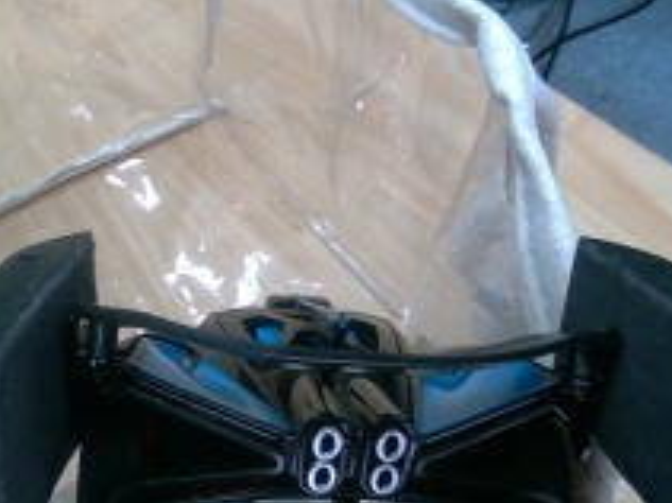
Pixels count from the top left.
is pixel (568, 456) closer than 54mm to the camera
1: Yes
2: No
2: No
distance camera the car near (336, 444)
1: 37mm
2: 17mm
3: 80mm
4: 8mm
3: 80mm
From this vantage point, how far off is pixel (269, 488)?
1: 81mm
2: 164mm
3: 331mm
1: 81mm
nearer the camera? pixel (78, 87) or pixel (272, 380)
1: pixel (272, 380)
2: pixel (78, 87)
1: pixel (272, 380)
